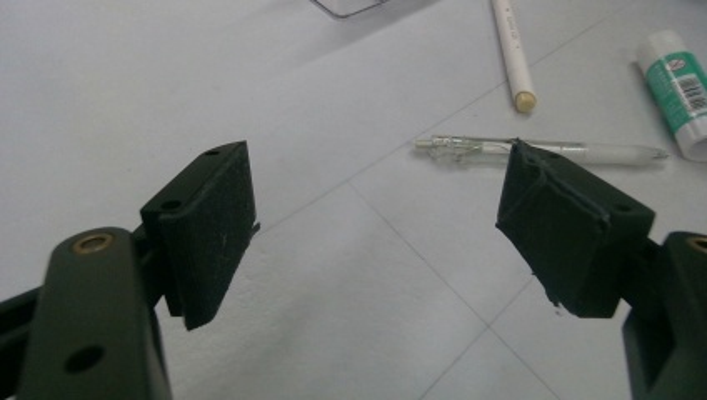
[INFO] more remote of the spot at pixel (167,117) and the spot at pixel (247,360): the spot at pixel (167,117)
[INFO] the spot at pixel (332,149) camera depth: 19.0 cm
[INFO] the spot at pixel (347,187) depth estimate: 17.8 cm
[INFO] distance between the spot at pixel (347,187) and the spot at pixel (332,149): 2.6 cm
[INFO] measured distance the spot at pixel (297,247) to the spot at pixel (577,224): 10.9 cm
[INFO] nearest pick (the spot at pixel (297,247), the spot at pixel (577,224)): the spot at pixel (577,224)
